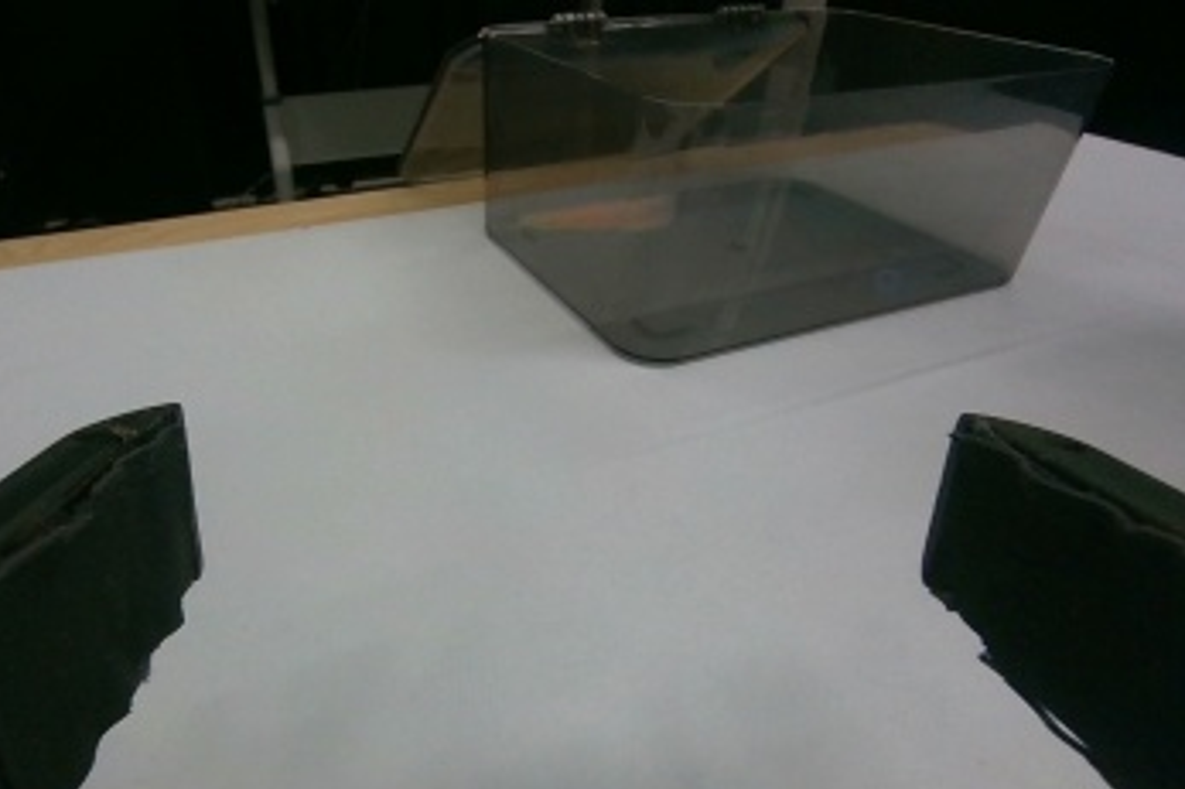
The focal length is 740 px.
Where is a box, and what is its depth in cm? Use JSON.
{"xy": [797, 189], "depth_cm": 26.7}
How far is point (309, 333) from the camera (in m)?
0.314
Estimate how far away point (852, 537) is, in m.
0.220
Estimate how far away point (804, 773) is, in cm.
16.2
